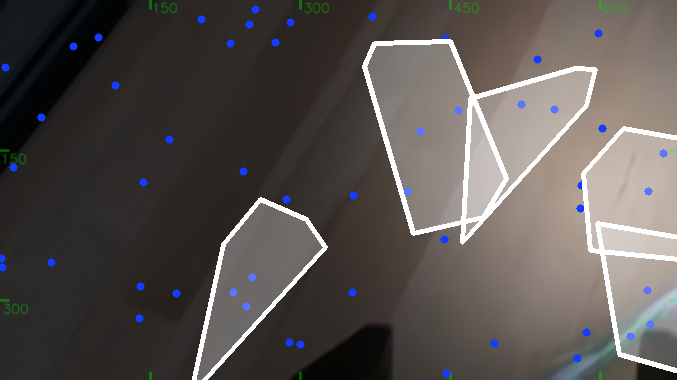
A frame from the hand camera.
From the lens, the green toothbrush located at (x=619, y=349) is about 29.3 cm away.
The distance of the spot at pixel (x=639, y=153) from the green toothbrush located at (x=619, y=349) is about 9.9 cm.
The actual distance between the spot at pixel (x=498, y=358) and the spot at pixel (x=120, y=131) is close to 24.3 cm.
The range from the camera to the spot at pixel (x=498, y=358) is 30.6 cm.
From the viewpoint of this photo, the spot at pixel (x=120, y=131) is 42.2 cm away.
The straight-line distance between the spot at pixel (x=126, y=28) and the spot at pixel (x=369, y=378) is 41.3 cm.
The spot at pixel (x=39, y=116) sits 44.1 cm from the camera.
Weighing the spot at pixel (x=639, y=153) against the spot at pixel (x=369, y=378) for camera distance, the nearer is the spot at pixel (x=369, y=378).
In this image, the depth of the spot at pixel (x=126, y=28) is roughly 46.1 cm.
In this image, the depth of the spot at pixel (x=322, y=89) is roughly 40.2 cm.
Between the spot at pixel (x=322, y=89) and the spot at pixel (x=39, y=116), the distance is 16.4 cm.
